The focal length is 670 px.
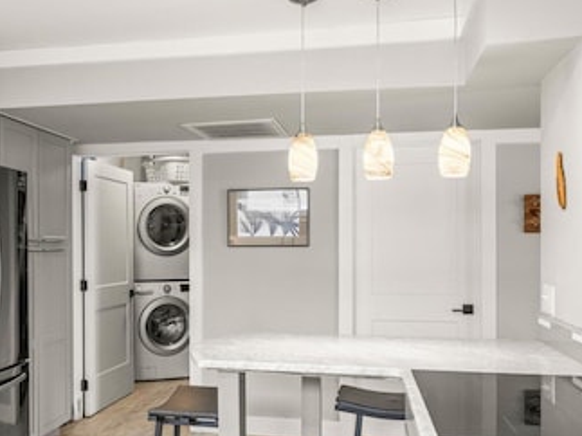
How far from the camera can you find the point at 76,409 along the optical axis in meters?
4.79

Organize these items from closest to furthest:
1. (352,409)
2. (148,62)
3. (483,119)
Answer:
(352,409)
(148,62)
(483,119)

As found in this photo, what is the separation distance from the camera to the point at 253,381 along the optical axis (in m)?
4.57

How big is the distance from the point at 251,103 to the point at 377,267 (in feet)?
5.33

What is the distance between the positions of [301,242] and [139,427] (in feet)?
5.77

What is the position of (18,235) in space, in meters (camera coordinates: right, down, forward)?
(-1.40, 0.09, 3.30)

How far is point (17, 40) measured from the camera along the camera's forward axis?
337cm

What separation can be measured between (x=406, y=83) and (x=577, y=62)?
0.80 metres

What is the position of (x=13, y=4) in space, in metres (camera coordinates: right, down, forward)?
(-1.23, -0.94, 2.89)

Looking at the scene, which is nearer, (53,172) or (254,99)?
(254,99)

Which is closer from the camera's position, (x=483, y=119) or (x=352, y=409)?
(x=352, y=409)

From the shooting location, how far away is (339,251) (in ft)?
15.2

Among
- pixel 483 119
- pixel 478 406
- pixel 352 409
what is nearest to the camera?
pixel 478 406

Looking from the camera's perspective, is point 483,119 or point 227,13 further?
point 483,119

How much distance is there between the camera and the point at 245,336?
308 cm

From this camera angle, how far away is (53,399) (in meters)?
4.13

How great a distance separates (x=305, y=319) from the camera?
4651 millimetres

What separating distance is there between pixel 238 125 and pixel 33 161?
4.31 feet

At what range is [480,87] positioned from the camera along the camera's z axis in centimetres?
328

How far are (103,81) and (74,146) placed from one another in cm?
152

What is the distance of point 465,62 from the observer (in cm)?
316

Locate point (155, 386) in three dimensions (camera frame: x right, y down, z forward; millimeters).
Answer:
(-1260, 1571, 6017)

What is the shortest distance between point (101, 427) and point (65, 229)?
1.45m
